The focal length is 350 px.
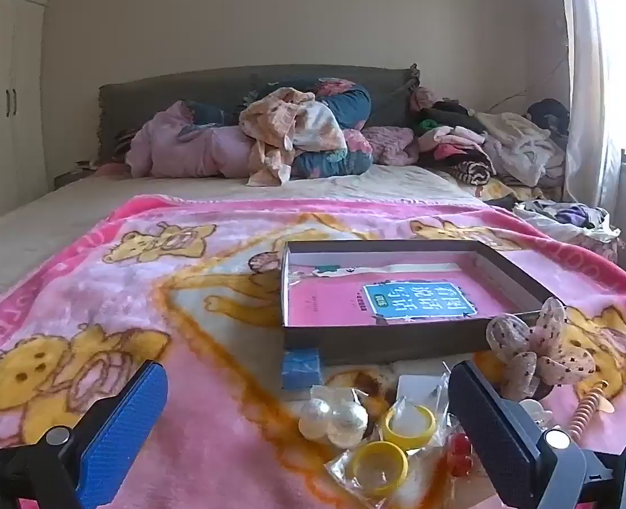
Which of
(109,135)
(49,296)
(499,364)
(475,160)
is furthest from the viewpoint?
(109,135)

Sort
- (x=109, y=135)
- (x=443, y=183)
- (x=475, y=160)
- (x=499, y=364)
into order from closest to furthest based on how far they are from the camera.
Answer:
1. (x=499, y=364)
2. (x=443, y=183)
3. (x=475, y=160)
4. (x=109, y=135)

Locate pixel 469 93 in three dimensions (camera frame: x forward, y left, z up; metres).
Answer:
(2.121, -1.128, 1.170)

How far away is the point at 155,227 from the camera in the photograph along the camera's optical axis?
2.151 ft

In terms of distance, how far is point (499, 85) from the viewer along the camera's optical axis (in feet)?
6.803

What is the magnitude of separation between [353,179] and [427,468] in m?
1.184

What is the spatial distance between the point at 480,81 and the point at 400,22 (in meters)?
0.712

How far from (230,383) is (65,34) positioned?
310.1 centimetres

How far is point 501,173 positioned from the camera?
1.594 metres

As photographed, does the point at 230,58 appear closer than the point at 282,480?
No

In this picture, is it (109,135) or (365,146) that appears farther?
(109,135)

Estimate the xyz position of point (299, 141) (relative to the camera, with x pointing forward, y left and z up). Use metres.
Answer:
(1.265, 0.050, 0.431)

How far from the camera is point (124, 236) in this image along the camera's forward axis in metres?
0.615

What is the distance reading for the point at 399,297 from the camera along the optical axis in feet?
1.304

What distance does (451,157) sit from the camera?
1.624 meters

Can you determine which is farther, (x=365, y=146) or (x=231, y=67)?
(x=231, y=67)

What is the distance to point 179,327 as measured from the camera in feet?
1.096

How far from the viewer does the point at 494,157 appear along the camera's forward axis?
5.216 feet

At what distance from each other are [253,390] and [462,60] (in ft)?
8.491

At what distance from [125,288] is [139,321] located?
100 millimetres

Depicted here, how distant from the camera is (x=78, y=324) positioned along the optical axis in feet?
1.061

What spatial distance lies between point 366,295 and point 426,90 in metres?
1.966

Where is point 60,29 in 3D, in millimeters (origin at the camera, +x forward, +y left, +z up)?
(1770, 2026, 1873)
